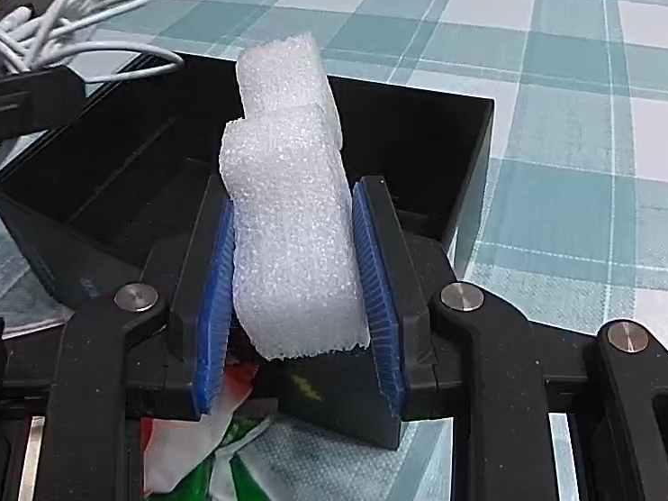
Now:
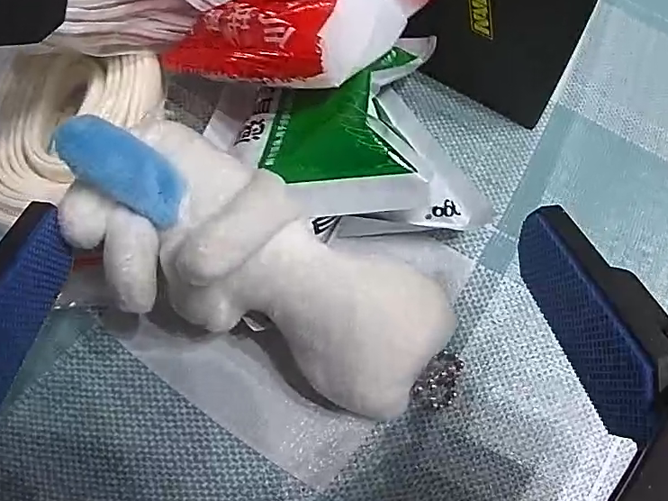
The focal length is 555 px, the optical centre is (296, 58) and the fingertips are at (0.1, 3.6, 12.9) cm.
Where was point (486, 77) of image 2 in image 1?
[338, 417]
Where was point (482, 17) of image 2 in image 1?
[309, 389]
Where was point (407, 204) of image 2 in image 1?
out of view
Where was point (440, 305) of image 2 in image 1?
out of view
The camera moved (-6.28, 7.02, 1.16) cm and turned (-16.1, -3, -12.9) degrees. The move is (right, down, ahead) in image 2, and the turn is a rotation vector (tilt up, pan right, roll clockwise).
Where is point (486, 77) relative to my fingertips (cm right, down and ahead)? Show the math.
In image 1: (338, 417)
Lens distortion: too large to triangulate
Depth by eye: about 17.5 cm
Right of the camera: about 6.3 cm
Down from the camera: about 0.6 cm
Offset = (right, down, depth) - fingertips = (6.3, 0.6, 17.5) - (0.1, 3.6, 12.9) = (6.2, -3.0, 4.6) cm
Is that point where the fingertips would close? no
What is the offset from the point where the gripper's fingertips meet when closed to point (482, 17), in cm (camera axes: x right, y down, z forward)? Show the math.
In image 1: (309, 389)
Lens distortion: too large to triangulate
Depth by eye: about 16.3 cm
Right of the camera: about 5.7 cm
Down from the camera: about -1.2 cm
Offset = (right, down, depth) - fingertips = (5.7, -1.2, 16.3) - (0.1, 3.6, 12.9) = (5.6, -4.8, 3.4) cm
Is that point where the fingertips would close? no
